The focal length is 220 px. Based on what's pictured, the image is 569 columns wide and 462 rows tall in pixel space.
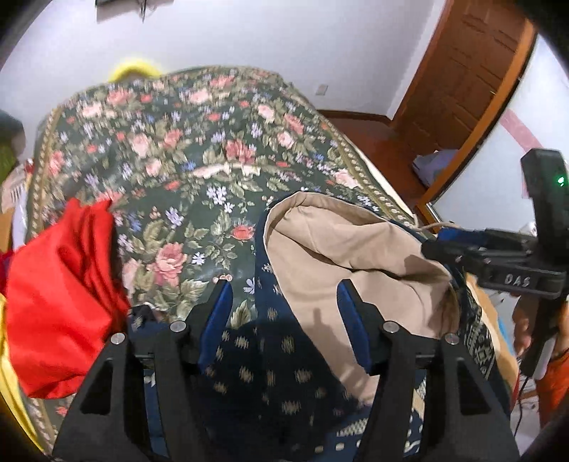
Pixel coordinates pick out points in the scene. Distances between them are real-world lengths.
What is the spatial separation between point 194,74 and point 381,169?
1236mm

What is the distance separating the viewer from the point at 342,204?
0.233m

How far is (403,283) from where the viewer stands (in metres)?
0.196

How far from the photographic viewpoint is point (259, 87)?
1.367 ft

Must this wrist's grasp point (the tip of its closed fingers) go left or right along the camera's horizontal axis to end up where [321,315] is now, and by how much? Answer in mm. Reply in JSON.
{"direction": "right", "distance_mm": 34}

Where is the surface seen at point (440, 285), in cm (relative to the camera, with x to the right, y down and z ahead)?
(15.7, 5.7, 17.5)

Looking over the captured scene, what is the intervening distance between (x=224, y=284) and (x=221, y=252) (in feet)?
0.368

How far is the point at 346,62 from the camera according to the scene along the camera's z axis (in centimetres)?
118.2

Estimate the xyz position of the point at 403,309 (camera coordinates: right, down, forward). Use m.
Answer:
(0.112, 0.075, 0.175)

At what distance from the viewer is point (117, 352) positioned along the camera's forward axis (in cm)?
5.0

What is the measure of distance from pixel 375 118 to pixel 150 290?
7.097 feet

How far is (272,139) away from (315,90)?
1303 mm

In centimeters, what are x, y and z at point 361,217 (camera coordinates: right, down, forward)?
(8.5, -1.3, 23.2)

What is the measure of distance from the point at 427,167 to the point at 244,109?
1.386 m

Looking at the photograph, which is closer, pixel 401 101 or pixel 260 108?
pixel 260 108

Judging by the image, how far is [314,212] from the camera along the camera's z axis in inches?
9.25

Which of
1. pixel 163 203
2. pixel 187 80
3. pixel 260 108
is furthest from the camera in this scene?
pixel 187 80

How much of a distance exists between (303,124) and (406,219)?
28.8 centimetres

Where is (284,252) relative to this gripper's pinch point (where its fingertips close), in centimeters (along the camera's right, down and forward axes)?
(-0.1, -1.1, 9.3)

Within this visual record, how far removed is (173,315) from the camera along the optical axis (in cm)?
18.2

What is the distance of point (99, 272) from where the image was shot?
0.559 feet

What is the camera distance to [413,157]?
1527 millimetres

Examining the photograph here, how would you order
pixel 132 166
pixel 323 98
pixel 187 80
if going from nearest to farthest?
1. pixel 132 166
2. pixel 187 80
3. pixel 323 98

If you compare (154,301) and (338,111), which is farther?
(338,111)

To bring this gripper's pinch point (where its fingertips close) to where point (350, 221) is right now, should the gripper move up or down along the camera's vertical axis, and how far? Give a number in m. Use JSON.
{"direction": "up", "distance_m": 0.043}

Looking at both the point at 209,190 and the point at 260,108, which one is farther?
the point at 260,108

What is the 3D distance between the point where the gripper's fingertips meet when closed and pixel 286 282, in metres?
0.076
